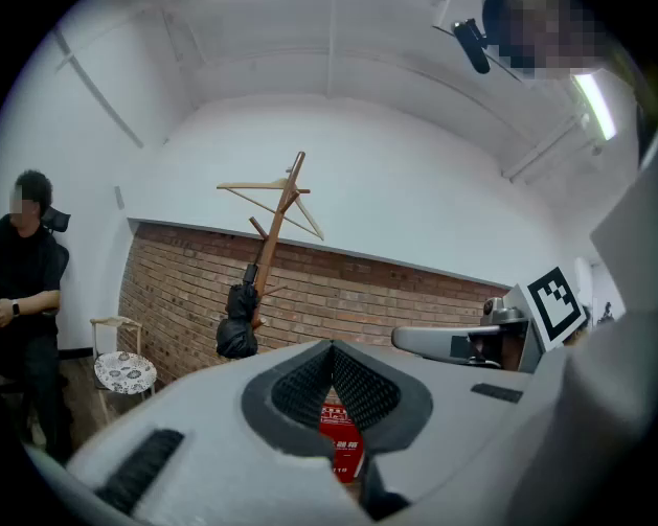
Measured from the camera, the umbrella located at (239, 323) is 13 inches away.
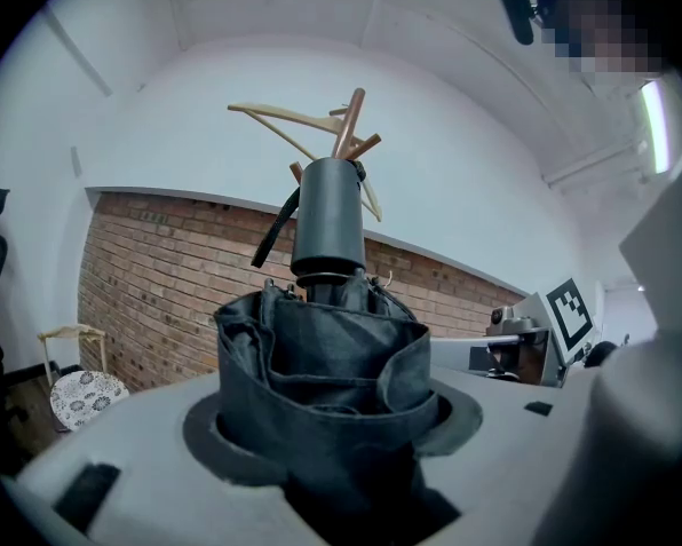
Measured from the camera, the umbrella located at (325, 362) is 3 inches away.
